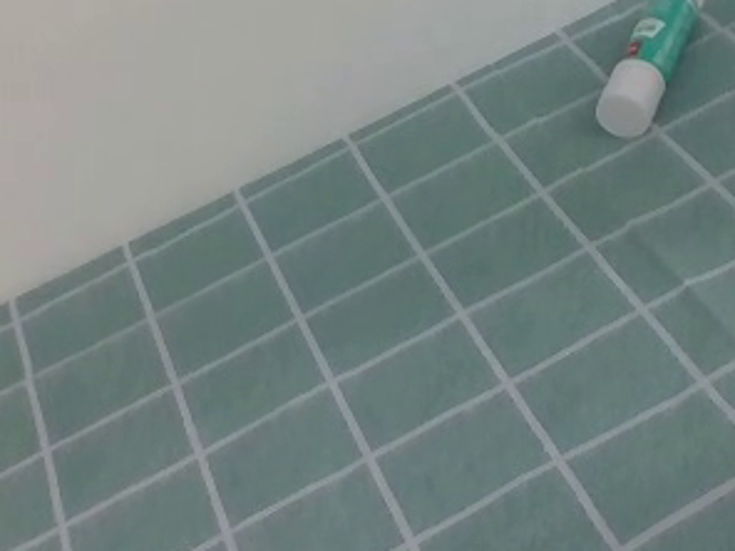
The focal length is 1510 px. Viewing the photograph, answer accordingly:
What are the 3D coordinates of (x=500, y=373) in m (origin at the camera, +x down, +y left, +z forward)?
(0.031, -0.042, 0.473)

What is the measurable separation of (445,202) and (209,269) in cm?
9.4

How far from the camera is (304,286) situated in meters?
0.548

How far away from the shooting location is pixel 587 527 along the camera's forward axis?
412 millimetres

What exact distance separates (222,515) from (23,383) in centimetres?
12.9

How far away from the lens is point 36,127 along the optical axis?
58.0 cm

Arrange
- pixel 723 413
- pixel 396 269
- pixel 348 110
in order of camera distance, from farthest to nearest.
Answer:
pixel 348 110 > pixel 396 269 > pixel 723 413

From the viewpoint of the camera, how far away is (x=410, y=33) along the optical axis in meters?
0.604

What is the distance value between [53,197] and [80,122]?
0.110 ft

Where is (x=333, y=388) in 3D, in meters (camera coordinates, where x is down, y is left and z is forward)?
(0.037, 0.011, 0.498)

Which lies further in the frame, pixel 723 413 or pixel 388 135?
pixel 388 135

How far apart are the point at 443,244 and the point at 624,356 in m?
0.101

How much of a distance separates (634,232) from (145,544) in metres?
0.187

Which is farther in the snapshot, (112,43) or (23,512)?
(112,43)

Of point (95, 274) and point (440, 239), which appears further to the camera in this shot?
point (95, 274)

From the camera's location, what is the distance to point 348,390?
0.494 meters

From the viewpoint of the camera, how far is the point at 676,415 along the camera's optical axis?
43.0 centimetres

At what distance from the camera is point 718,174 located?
50.9 cm

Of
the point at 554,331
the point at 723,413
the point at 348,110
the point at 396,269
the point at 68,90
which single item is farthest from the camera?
the point at 348,110

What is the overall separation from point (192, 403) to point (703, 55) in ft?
0.760

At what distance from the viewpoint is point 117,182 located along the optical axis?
60.2cm

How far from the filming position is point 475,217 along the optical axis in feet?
1.778

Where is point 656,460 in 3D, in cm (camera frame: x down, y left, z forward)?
(5.2, -8.1, 42.1)
